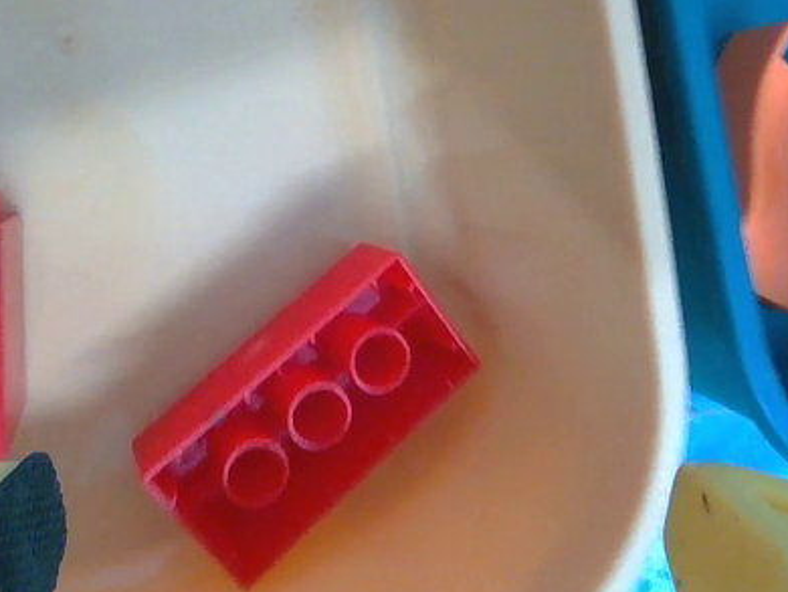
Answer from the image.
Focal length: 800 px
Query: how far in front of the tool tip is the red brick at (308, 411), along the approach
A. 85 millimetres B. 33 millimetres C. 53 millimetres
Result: C
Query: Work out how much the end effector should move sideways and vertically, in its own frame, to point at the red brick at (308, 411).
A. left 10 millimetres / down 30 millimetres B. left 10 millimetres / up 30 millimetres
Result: A
